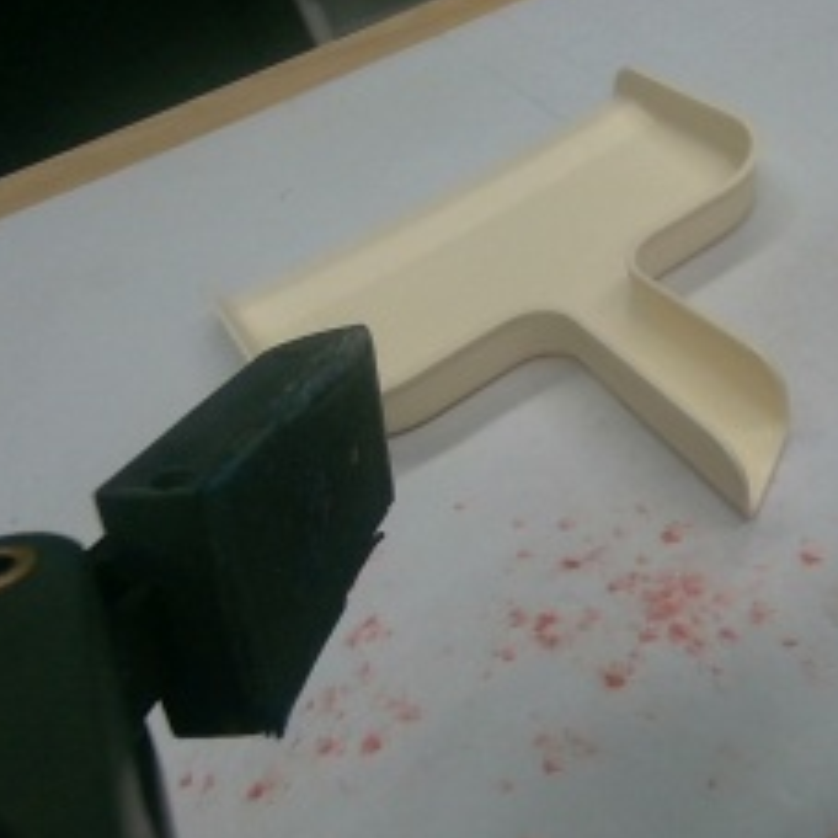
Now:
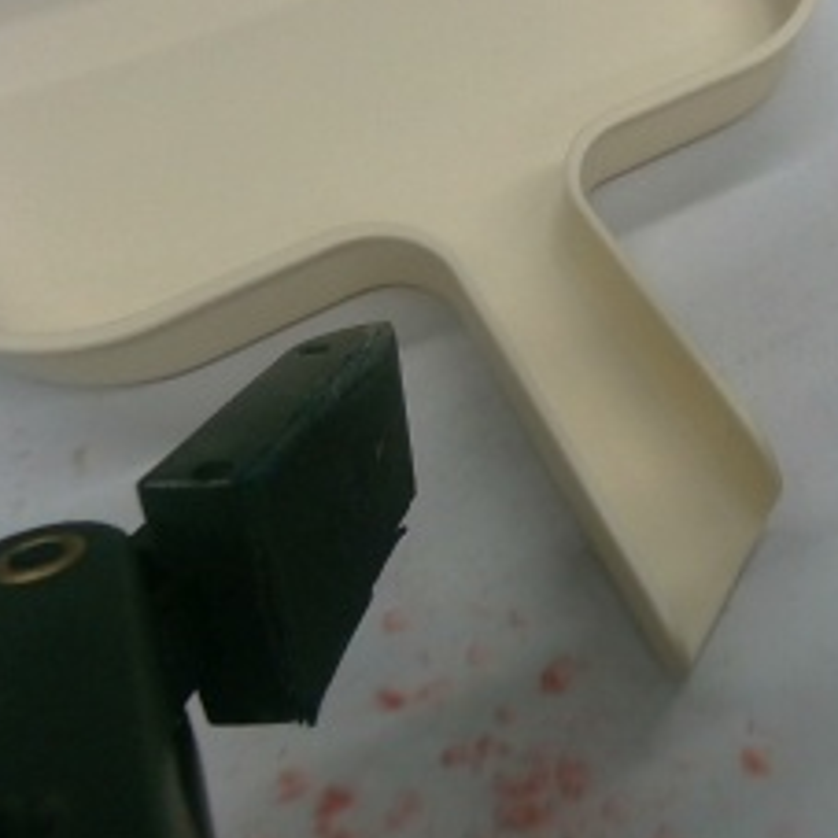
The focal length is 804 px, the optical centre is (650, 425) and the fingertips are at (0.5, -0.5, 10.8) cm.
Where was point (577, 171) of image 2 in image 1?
[634, 260]
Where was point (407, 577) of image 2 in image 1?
[572, 500]
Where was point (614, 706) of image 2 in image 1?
[713, 542]
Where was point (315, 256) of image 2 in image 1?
[493, 331]
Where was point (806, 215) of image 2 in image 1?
[786, 268]
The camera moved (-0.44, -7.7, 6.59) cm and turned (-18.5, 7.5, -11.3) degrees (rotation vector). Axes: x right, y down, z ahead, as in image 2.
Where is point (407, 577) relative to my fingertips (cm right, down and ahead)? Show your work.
In image 1: (572, 500)
Lens distortion: small
With the camera's turn undone = (572, 500) rotated by (18.5, -7.5, 11.3) degrees = (473, 208)
Disparity in y = 208 − 577 = -369 px
Pixels from centre = 208 − 425 = -217 px
Depth = (focal length × move down − pixels from centre × move ahead) ÷ disparity = (804 × (-7.7) − (-217) × 6.59) ÷ (-369) = (-6190.8 − (-1430.03)) ÷ (-369) = -4760.77 ÷ (-369) = 12.9 cm
Right of the camera = (x − centre x) × depth ÷ focal length = (407 − 650) × 12.9 ÷ 804 = -3.9 cm
Down from the camera = (y − centre y) × depth ÷ focal length = (577 − 425) × 12.9 ÷ 804 = 2.4 cm
Offset = (right, down, depth) − fingertips = (-3.9, 2.4, 12.9) − (0.5, -0.5, 10.8) = (-4.4, 2.9, 2.1) cm
Between the fingers? no
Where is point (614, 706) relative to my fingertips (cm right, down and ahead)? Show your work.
In image 1: (713, 542)
Lens distortion: small
With the camera's turn undone = (713, 542) rotated by (18.5, -7.5, 11.3) degrees = (609, 281)
Disparity in y = 281 − 706 = -425 px
Pixels from centre = 281 − 425 = -144 px
Depth = (focal length × move down − pixels from centre × move ahead) ÷ disparity = (804 × (-7.7) − (-144) × 6.59) ÷ (-425) = (-6190.8 − (-948.96)) ÷ (-425) = -5241.84 ÷ (-425) = 12.3 cm
Right of the camera = (x − centre x) × depth ÷ focal length = (614 − 650) × 12.3 ÷ 804 = -0.6 cm
Down from the camera = (y − centre y) × depth ÷ focal length = (706 − 425) × 12.3 ÷ 804 = 4.3 cm
Offset = (right, down, depth) − fingertips = (-0.6, 4.3, 12.3) − (0.5, -0.5, 10.8) = (-1.1, 4.8, 1.5) cm
Between the fingers? no
